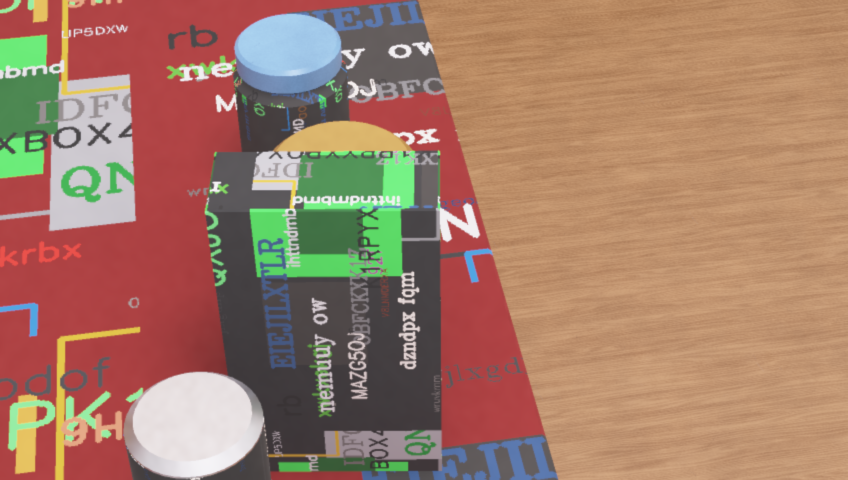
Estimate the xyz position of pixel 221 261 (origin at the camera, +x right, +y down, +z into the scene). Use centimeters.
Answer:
(-8.4, 0.9, 65.3)

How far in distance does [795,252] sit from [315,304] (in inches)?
62.06

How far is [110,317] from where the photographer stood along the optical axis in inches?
32.43

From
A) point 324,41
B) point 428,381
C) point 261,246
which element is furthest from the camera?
point 324,41

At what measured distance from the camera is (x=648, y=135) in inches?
92.17

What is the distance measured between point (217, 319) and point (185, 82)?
21.5 centimetres

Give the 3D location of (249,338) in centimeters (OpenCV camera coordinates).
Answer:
(-7.6, 4.3, 68.3)

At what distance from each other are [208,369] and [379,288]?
166mm

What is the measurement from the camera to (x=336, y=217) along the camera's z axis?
25.05 inches

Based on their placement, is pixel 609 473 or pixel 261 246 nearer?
pixel 261 246

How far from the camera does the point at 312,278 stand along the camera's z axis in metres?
0.659

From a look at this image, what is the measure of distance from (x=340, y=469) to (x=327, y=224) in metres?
0.155

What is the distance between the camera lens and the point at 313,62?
0.798 m

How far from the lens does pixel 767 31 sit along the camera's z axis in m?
2.540

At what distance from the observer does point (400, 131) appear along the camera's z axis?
3.081ft

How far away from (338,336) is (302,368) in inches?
1.04

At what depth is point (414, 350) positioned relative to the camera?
68.8 cm

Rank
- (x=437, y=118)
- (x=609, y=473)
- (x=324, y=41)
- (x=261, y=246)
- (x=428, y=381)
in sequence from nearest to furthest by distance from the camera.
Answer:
(x=261, y=246) < (x=428, y=381) < (x=324, y=41) < (x=437, y=118) < (x=609, y=473)

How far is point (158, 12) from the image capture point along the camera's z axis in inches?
40.85

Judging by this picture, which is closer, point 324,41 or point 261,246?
point 261,246

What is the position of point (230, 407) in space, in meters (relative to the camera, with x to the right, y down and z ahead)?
(-0.074, 0.064, 0.596)

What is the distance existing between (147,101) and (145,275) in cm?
15.8
